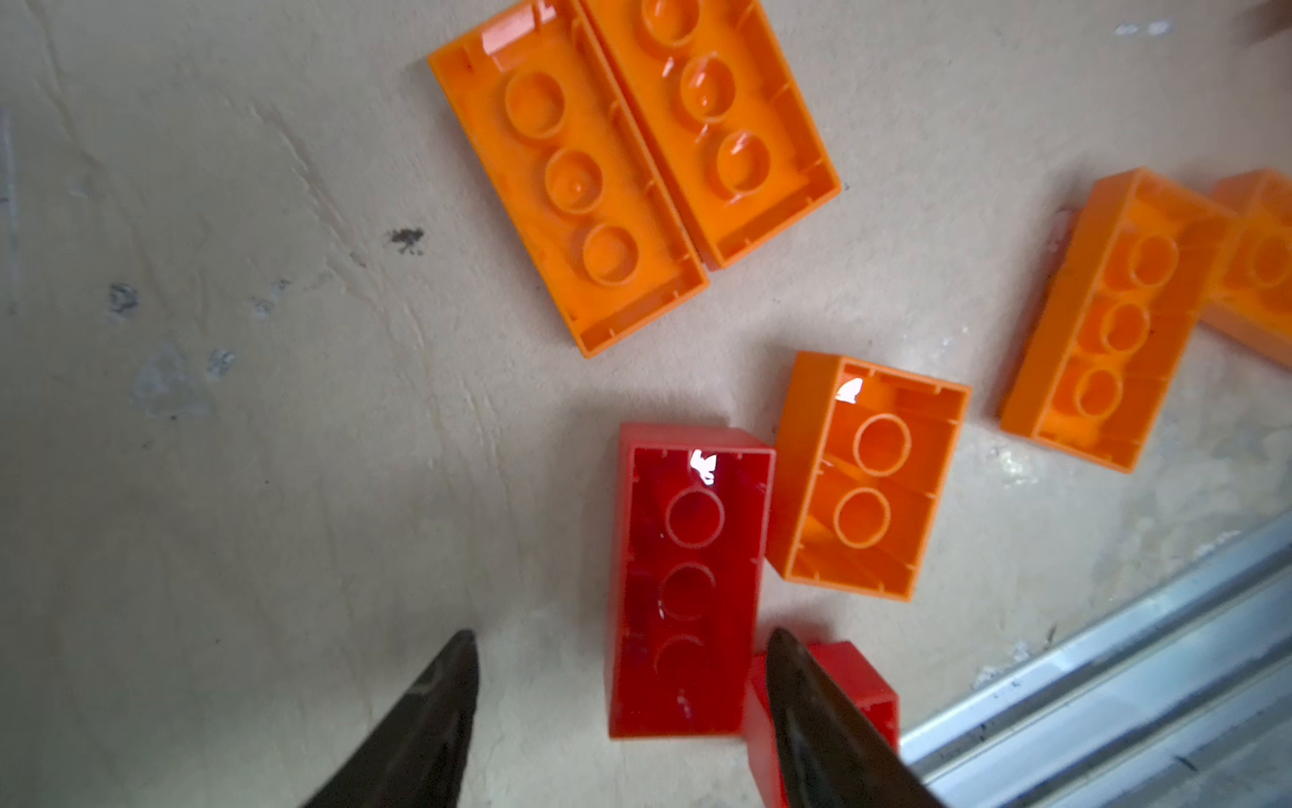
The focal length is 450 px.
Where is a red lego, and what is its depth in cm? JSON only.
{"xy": [693, 473], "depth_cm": 9.8}
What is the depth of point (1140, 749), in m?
0.147
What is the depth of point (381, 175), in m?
0.103
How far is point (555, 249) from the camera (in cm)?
10.0
